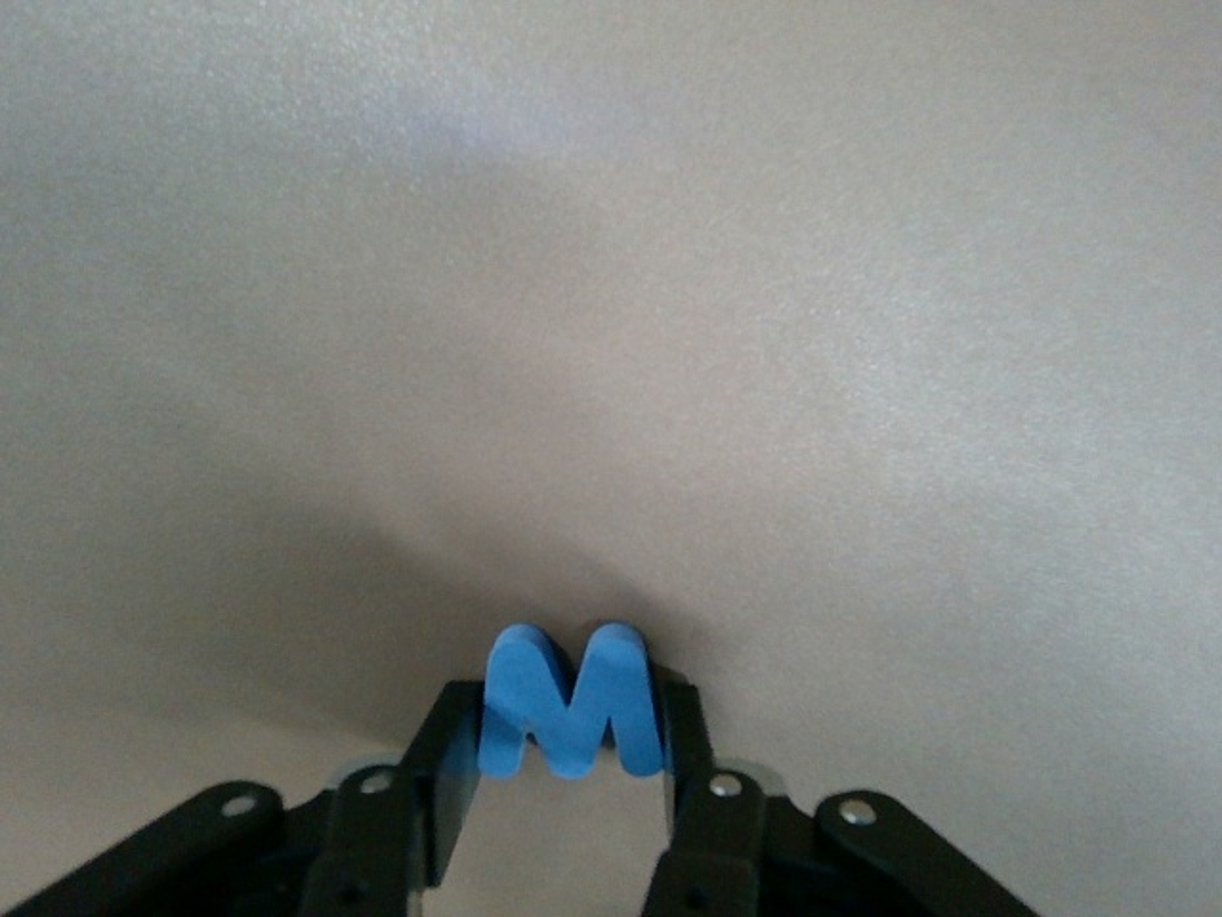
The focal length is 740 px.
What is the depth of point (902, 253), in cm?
13.7
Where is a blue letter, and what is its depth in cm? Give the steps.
Position in the image: (524, 682)
Edges: (484, 702), (652, 702)
Size in the image = 652 − 484 = 168 px
Physical size ≈ 3.2 cm
Distance from the camera = focal length × physical size ÷ size in the image = 740 × 3.2 ÷ 168 = 14.1 cm
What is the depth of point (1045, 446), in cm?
14.6
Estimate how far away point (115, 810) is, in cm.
15.8
